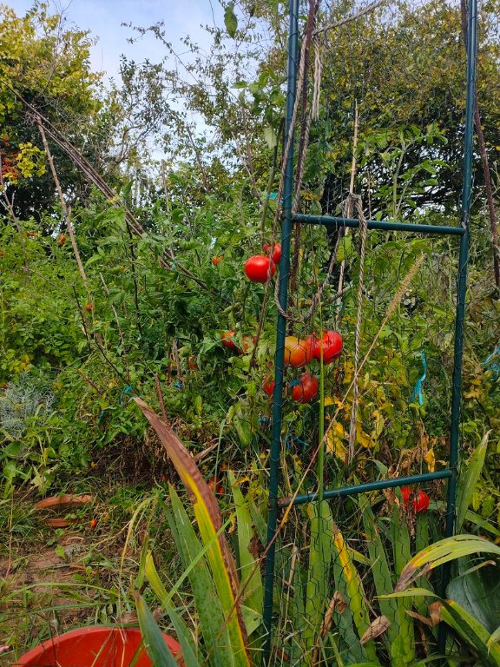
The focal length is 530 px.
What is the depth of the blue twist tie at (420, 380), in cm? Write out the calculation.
Edges: (423, 350), (417, 403)
Actual span ~ 16.5 cm
Span in the image = sqrt((423 - 417)**2 + (403 - 350)**2) = 53 px
Depth = focal length * actual span / span in the image = 530 * 16.5 / 53 = 165.0 cm
